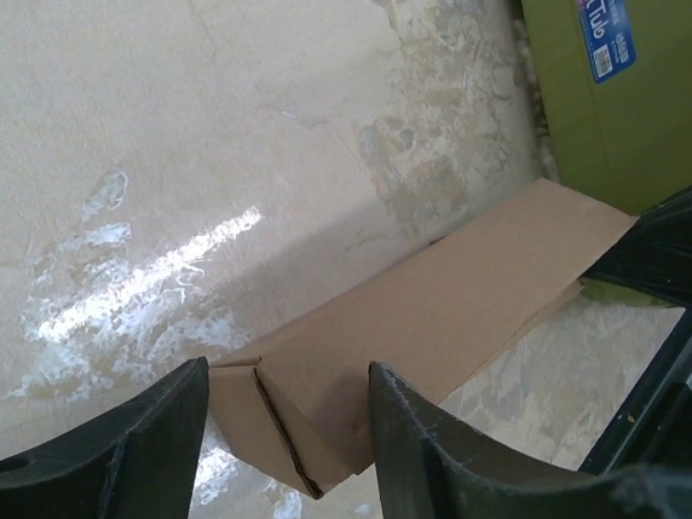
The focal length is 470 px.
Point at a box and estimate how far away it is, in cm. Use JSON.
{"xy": [448, 309], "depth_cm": 17.4}
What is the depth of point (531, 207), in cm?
22.0
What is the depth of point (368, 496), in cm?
27.1
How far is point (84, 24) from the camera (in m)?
0.240
